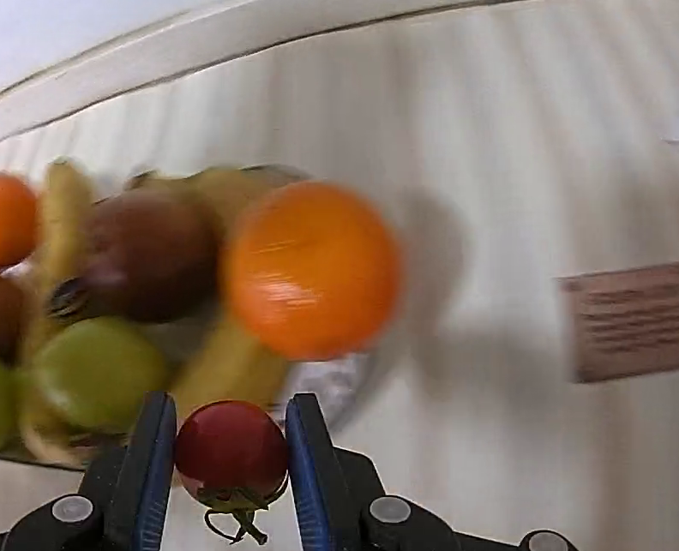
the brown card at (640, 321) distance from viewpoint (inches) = 8.1
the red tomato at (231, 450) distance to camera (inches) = 4.1
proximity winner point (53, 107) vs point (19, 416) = point (19, 416)
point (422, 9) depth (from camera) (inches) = 13.0
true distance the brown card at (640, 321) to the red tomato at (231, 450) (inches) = 7.4
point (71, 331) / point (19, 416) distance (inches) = 2.3
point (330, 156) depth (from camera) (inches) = 11.5
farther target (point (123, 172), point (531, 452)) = point (123, 172)
